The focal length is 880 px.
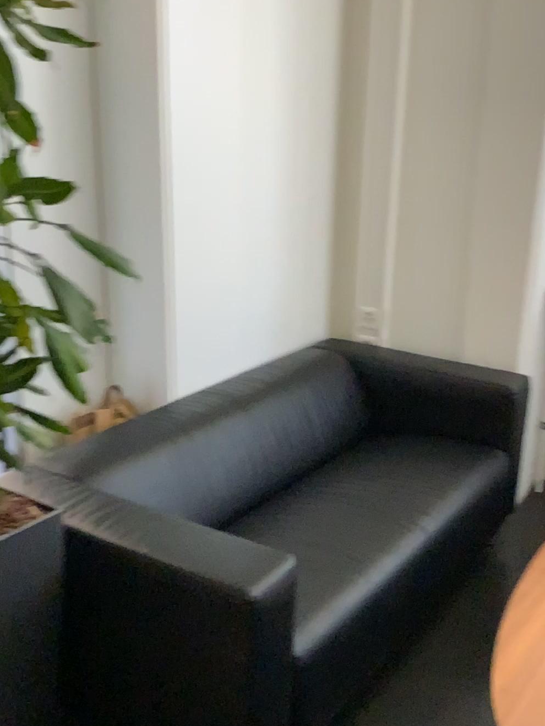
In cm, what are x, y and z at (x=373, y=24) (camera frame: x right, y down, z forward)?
(37, -122, 322)

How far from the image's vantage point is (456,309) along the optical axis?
132 inches

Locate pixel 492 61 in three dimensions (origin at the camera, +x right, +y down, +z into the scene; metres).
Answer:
(0.76, -1.04, 3.07)

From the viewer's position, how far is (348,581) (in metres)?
2.21

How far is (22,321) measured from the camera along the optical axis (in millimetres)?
1836

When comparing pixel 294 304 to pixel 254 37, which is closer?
pixel 254 37

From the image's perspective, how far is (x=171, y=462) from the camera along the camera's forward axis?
8.16ft

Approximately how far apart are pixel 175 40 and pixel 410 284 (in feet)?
4.39

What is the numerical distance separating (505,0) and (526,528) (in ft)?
6.23

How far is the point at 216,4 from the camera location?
2.73 meters

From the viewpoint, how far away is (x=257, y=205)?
10.2 ft

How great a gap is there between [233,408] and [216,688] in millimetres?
1128

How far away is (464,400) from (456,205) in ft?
2.37

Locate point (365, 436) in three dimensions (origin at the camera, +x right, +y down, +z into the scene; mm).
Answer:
(347, 278, 3282)

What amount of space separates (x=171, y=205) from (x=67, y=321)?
0.92 metres

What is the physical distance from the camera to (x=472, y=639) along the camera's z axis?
2.67 meters

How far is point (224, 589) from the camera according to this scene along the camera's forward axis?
1.77m

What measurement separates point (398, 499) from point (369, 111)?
4.90 feet

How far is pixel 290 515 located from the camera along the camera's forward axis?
2.56 m
